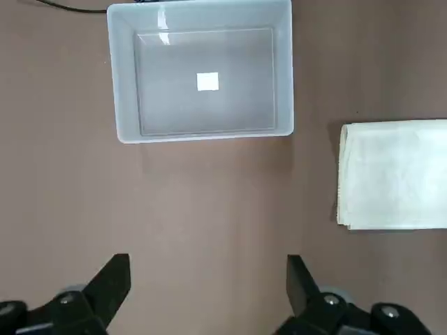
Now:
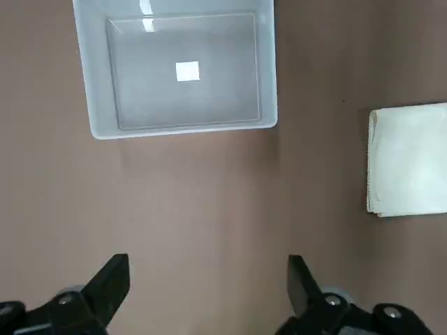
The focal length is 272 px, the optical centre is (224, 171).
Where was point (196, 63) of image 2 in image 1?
[216, 74]
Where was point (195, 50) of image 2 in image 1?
[215, 61]
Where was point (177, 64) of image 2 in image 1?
[198, 75]
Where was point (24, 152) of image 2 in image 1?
[53, 154]
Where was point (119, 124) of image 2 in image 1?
[141, 130]
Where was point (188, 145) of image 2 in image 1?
[206, 151]
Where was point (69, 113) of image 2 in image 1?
[96, 119]
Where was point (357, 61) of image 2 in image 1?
[371, 73]
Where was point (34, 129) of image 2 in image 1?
[63, 133]
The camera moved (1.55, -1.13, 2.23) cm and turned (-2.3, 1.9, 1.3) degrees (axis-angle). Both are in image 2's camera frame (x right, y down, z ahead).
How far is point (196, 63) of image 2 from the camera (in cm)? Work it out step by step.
Match in image 1: (216, 74)
Lens distortion: small
With the camera's turn undone = (216, 74) rotated by (2.3, -1.9, -1.3) degrees = (204, 62)
Parallax in x = 204 - 196 = 8 px, too small to triangulate
Estimated depth ≈ 54.8 cm
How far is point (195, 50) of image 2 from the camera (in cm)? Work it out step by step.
Match in image 1: (215, 61)
Lens distortion: small
With the camera's turn undone = (215, 61) rotated by (2.3, -1.9, -1.3) degrees = (203, 48)
Parallax in x = 203 - 195 = 8 px, too small to triangulate
Estimated depth ≈ 54.4 cm
